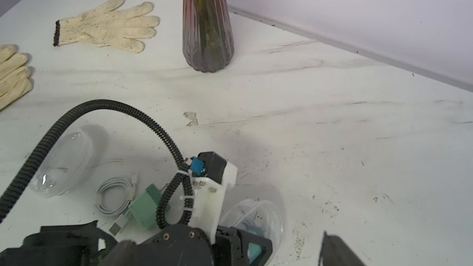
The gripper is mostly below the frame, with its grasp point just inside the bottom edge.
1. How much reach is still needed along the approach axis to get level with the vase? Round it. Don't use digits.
Forty-three centimetres
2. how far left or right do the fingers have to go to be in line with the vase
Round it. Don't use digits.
Left: four centimetres
